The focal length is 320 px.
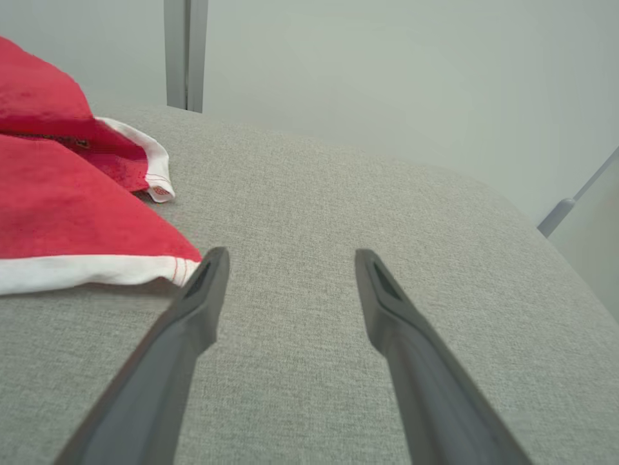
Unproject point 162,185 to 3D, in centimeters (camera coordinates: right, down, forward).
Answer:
(-10.6, -3.4, 22.0)

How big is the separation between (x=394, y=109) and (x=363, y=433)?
0.657 m

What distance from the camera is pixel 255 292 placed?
0.192 m

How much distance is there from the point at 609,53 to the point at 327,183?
0.719 meters

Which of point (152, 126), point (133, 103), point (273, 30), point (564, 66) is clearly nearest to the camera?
point (152, 126)

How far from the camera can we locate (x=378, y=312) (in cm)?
8.3

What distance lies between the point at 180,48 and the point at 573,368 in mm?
718

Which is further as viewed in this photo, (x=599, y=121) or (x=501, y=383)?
(x=599, y=121)

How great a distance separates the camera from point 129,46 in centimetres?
57.6

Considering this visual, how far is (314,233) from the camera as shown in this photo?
249mm

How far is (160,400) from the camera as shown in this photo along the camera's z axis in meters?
0.059

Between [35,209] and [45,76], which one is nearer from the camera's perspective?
[35,209]

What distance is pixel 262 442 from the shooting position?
5.49 inches

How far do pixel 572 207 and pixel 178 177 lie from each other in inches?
38.87

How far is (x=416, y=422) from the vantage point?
66mm

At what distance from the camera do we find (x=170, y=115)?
1.151ft

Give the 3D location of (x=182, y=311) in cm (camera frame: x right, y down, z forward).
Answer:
(-3.2, 2.0, 7.6)

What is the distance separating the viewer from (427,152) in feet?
2.470

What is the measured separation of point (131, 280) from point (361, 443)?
0.140 metres

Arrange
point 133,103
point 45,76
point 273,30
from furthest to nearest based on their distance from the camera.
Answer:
1. point 273,30
2. point 133,103
3. point 45,76

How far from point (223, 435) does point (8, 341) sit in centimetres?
11.1

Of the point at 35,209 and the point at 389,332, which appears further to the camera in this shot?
the point at 35,209

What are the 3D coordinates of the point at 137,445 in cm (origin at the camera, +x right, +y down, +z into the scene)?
(-2.9, 3.6, 5.1)
